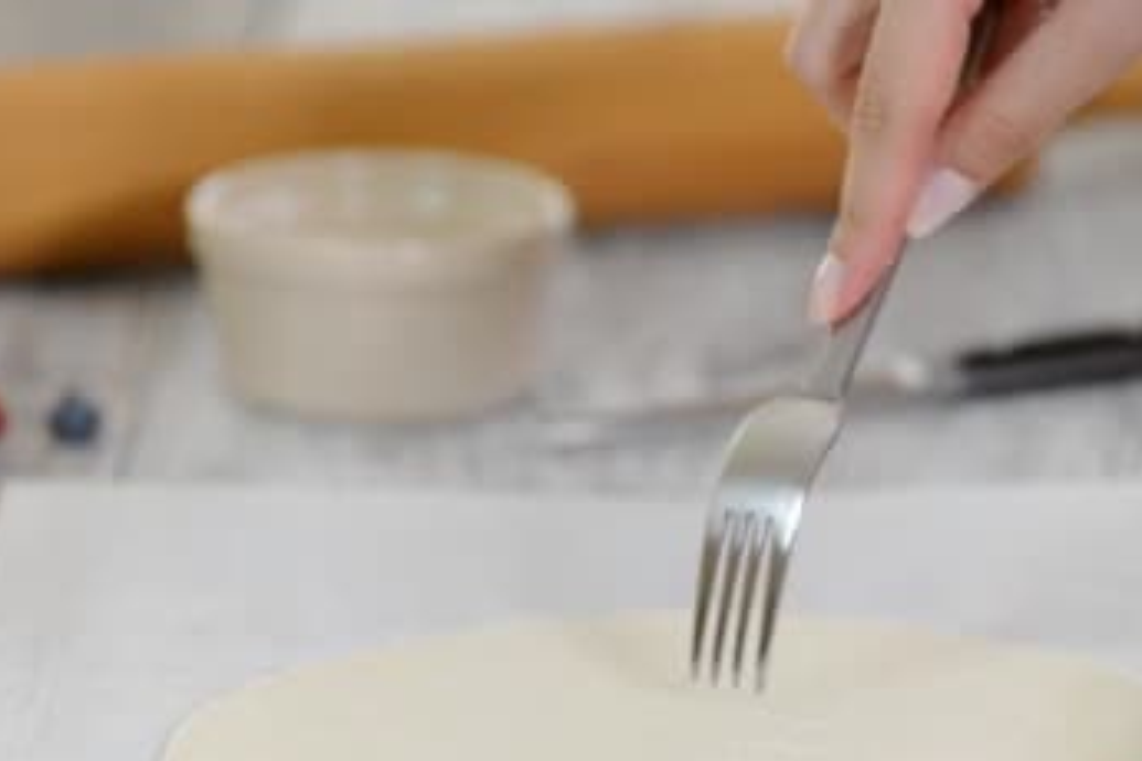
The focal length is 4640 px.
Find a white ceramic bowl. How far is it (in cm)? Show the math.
Location: (379, 279)
Edges: (203, 276), (544, 279)
Span in the image = √((544 - 203)² + (279 - 276)²) = 341 px
Physical span ≈ 8.3 cm
Distance = focal length · physical span / span in the image = 4640 · 8.3 / 341 = 112.9 cm
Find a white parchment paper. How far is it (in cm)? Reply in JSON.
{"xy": [375, 567], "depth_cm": 105.1}
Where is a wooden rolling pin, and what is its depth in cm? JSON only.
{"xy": [263, 100], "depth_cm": 121.8}
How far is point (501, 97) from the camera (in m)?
1.23
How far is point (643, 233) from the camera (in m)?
1.28
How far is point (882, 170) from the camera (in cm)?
97.7
